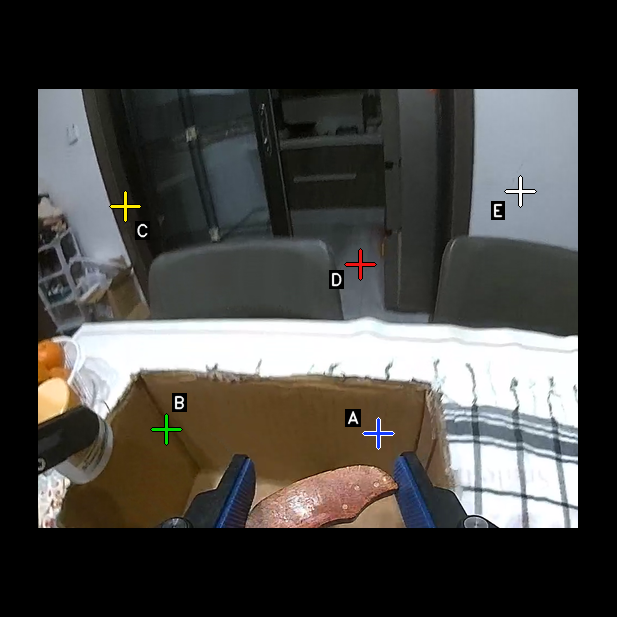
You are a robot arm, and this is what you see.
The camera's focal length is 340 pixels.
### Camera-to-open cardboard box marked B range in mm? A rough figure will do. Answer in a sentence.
The distance from the camera to the open cardboard box marked B comes out to 276 millimetres.

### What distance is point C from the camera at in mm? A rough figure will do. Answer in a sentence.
The photo places point C at a depth of 1419 millimetres.

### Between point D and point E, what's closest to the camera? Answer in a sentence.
Looking at point D and point E, what sits nearer the lens is point E.

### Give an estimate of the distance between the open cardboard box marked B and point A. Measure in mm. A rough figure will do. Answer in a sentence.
Between the open cardboard box marked B and point A, the distance is 191 millimetres.

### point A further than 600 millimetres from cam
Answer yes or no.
No

